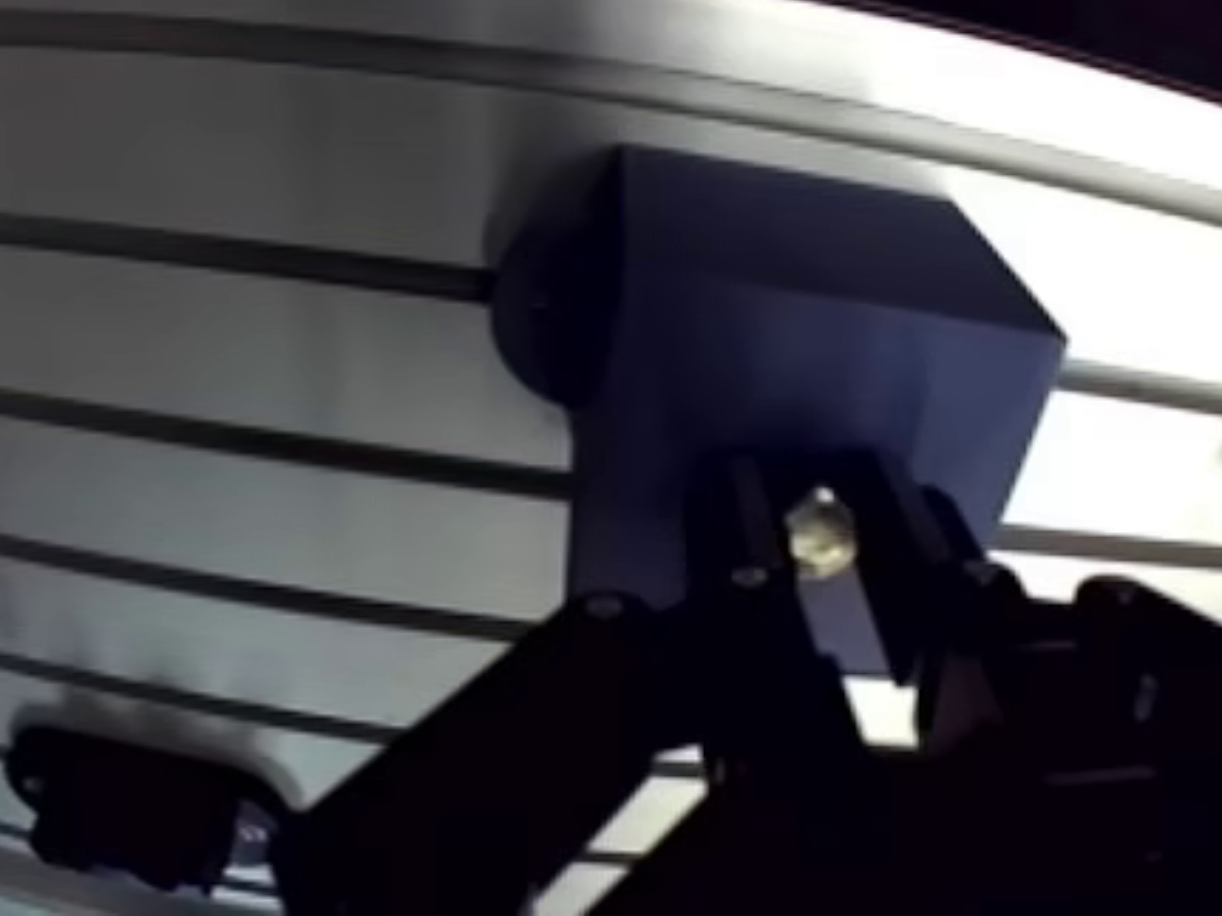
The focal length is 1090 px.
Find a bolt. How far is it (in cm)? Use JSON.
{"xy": [826, 520], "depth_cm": 17.2}
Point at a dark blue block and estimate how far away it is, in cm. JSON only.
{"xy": [826, 324], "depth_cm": 16.7}
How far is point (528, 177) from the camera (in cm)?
22.7
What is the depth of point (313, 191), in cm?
22.8
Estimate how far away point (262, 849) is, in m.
0.329
